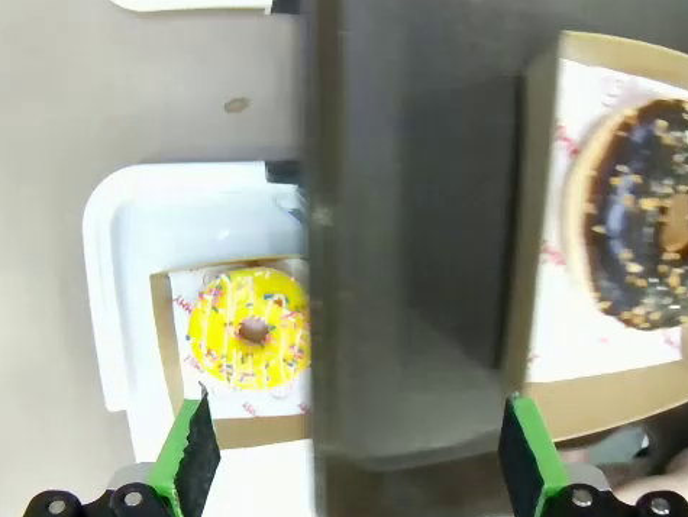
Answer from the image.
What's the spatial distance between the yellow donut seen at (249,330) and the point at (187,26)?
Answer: Straight line: 22.1 cm.
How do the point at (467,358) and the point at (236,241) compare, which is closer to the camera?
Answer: the point at (467,358)
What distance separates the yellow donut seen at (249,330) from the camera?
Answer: Looks like 36.7 cm.
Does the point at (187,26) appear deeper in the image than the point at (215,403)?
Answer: No
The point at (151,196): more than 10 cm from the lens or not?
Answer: Yes
